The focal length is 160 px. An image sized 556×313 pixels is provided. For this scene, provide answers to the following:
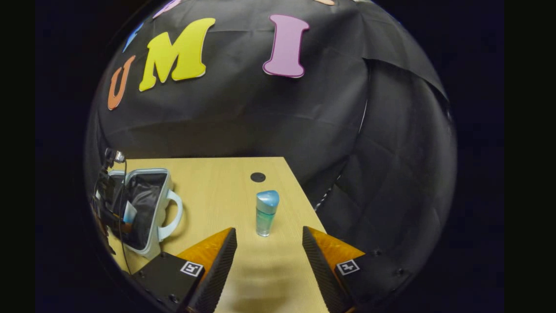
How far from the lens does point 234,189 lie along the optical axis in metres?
0.51

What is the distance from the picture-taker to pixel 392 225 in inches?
22.26

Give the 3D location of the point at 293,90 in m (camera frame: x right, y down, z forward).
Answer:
(0.069, -0.309, 0.613)

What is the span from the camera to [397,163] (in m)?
0.59

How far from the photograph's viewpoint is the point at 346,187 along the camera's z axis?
0.86 metres

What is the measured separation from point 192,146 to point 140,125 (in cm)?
28.5

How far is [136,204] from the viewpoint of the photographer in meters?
0.32

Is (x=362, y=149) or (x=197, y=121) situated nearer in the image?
(x=197, y=121)

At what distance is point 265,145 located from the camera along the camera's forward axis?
2.364 ft

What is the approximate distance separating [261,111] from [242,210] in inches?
17.07

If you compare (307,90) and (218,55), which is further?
(307,90)

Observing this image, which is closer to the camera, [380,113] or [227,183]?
[227,183]

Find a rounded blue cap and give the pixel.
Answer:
(268, 199)

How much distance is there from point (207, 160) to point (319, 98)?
574mm

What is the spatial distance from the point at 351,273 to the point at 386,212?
2.571 ft

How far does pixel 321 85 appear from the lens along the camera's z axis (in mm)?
628

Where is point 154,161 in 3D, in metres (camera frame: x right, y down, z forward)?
(-0.562, 0.006, 0.575)

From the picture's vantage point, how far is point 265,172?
62.1cm
